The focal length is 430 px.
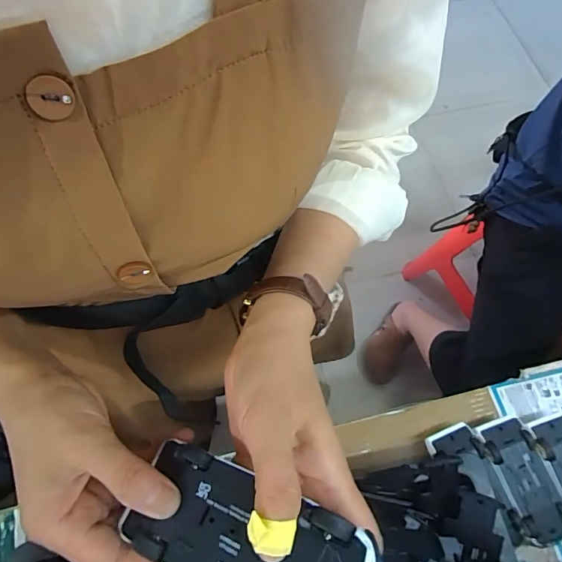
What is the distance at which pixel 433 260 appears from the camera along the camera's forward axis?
1.18 metres

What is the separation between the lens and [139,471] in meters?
0.21

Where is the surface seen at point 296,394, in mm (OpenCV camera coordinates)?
(7, 54, 206)

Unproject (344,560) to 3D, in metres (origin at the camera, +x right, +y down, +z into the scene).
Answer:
(0.026, 0.115, 0.176)

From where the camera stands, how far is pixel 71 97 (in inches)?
5.88

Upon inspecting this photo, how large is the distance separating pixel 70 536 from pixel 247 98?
0.22 meters

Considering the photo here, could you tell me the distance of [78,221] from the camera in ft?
0.57

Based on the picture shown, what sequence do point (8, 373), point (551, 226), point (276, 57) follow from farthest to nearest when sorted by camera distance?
point (551, 226)
point (8, 373)
point (276, 57)

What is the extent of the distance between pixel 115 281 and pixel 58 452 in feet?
0.29

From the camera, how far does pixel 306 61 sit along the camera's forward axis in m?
0.18

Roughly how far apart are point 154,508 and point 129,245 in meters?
0.13

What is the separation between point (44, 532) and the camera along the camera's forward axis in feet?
0.66

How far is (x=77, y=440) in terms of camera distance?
8.29 inches

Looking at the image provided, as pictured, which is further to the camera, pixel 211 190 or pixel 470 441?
pixel 470 441

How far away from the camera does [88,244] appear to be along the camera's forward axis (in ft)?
0.59

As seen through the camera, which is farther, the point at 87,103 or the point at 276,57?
the point at 276,57

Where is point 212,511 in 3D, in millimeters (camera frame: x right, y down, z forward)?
(-33, 109, 203)

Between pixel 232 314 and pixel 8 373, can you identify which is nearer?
pixel 8 373

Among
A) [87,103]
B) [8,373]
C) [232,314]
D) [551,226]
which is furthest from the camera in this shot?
[551,226]

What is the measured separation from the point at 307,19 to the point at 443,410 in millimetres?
481

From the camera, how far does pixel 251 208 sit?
20.8cm

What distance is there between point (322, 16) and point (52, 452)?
23.6 centimetres

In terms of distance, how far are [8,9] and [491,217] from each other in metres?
0.89
